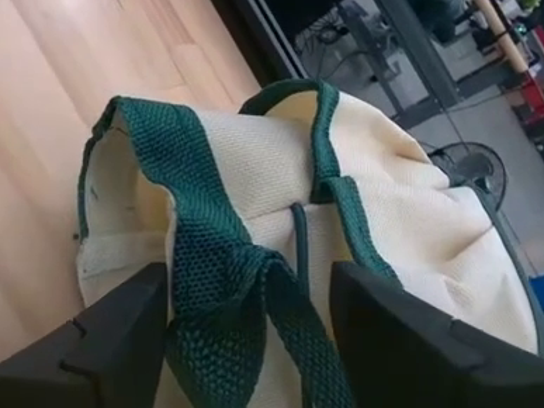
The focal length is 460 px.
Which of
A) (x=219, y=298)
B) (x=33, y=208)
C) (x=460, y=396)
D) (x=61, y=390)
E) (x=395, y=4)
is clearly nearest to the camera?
(x=61, y=390)

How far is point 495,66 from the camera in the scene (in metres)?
2.18

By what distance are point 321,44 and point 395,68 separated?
454 mm

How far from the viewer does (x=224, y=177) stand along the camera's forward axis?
110 millimetres

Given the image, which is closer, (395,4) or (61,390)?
(61,390)

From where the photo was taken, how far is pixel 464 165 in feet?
7.88

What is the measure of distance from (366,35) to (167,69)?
269.1 centimetres

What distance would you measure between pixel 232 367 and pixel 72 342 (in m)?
0.04

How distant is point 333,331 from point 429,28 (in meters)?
3.12

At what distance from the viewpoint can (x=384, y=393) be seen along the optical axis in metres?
0.08

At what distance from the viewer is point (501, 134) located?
5193 mm

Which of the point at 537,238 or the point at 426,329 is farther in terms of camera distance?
the point at 537,238

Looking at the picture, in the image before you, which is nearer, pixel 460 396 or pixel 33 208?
pixel 460 396

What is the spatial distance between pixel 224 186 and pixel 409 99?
8.703ft

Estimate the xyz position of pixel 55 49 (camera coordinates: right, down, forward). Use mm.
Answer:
(-80, -57, 159)

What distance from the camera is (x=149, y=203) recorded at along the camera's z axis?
11.7 cm

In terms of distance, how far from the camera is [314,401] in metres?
0.10

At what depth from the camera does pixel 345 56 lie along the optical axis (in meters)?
2.81

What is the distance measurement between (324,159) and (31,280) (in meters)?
0.09

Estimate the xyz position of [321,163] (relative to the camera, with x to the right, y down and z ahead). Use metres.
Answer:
(0.012, -0.010, 0.122)

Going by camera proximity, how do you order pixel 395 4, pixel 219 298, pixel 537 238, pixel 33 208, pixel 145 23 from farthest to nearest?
pixel 537 238 > pixel 395 4 > pixel 145 23 > pixel 33 208 > pixel 219 298

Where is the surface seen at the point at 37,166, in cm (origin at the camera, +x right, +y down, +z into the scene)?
(-7.4, -1.2, 13.6)

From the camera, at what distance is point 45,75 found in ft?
0.50
